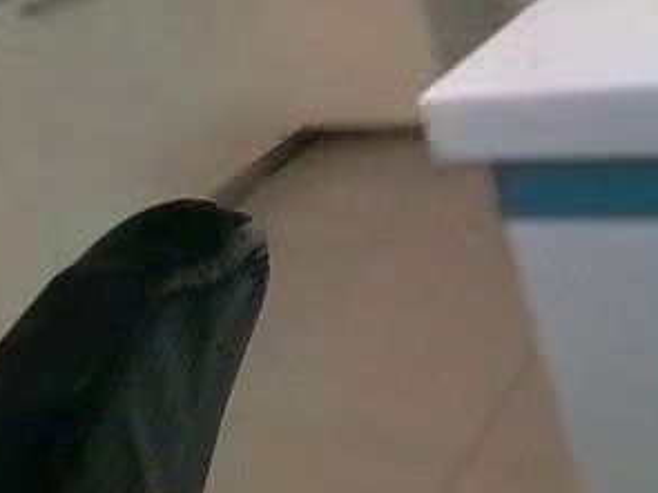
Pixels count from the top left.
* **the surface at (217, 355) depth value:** 9 centimeters
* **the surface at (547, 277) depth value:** 44 centimeters
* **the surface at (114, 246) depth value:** 9 centimeters
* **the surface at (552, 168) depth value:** 40 centimeters
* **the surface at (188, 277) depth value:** 8 centimeters
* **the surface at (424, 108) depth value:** 40 centimeters
